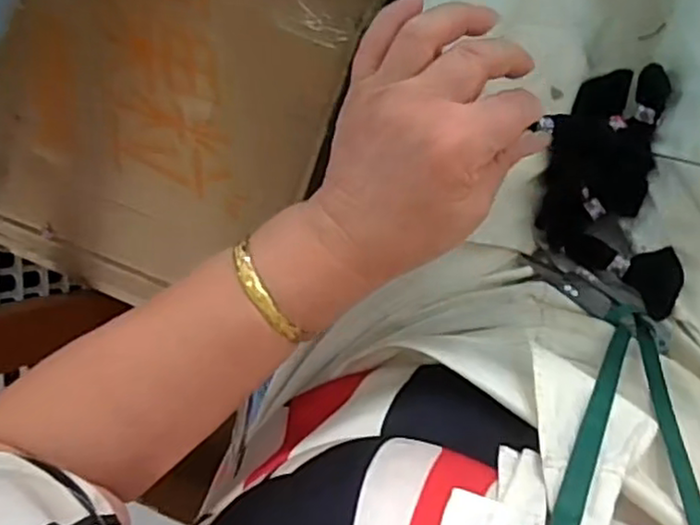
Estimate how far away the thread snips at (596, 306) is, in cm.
41.1
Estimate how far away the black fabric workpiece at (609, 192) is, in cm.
43.3
